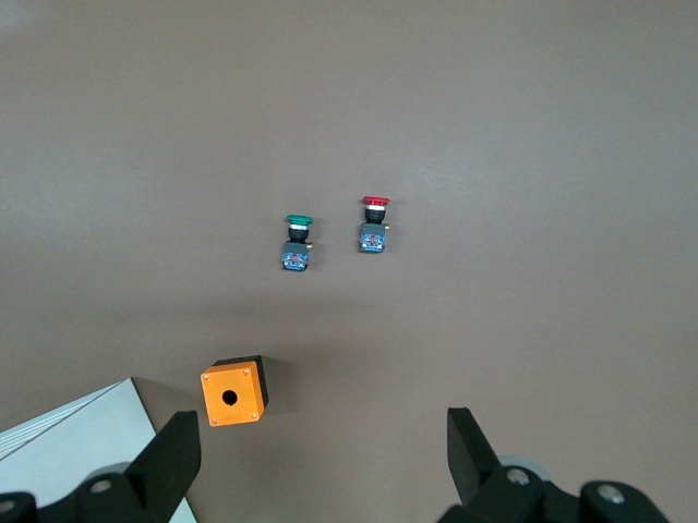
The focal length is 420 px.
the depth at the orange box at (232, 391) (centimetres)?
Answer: I'd say 59.8 centimeters.
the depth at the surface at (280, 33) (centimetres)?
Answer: I'd say 60.5 centimeters.
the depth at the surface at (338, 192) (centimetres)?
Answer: I'd say 62.5 centimeters.
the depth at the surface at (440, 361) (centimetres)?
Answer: I'd say 64.3 centimeters.
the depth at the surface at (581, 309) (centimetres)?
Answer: I'd say 62.6 centimeters.
